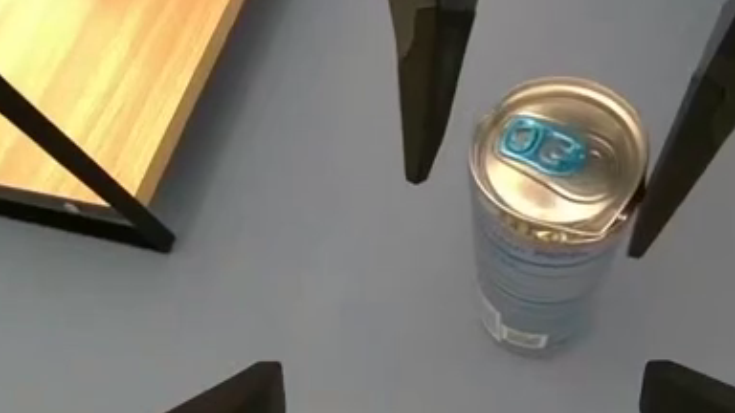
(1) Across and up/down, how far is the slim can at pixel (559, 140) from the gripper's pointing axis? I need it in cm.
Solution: right: 3.2 cm / up: 3.4 cm
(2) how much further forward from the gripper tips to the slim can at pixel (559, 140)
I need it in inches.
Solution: 3.0 in
